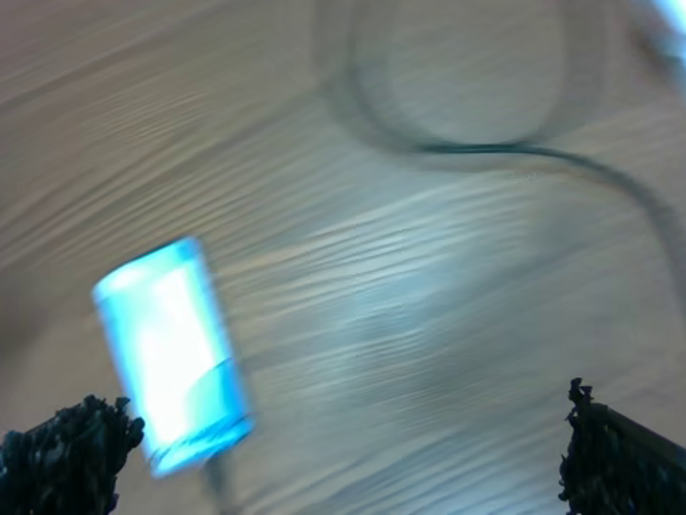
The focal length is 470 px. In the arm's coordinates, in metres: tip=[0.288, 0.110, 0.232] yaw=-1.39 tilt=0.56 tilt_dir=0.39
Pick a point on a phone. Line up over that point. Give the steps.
Phone: at (153, 298)
Spot straight below the gripper: (395, 345)
Offset right in the image ≈ -0.186 m
Offset up in the image ≈ 0.032 m
Image right, in the arm's axes = (cos(yaw), sin(yaw)) = (cos(-1.39), sin(-1.39)) = (0.180, -0.984)
Image up, in the arm's axes = (-sin(yaw), cos(yaw)) = (0.984, 0.180)
Move = offset right × image right + offset up × image up = -0.186 × (0.180, -0.984) + 0.032 × (0.984, 0.180) = (-0.002, 0.189) m
New position = tip + move = (0.288, 0.110) + (-0.002, 0.189) = (0.286, 0.299) m
Distance to move = √((-0.002)² + 0.189²) = 0.189 m
Lined up before moving (within 0.02 m)? 0.189 ≥ 0.02, so no
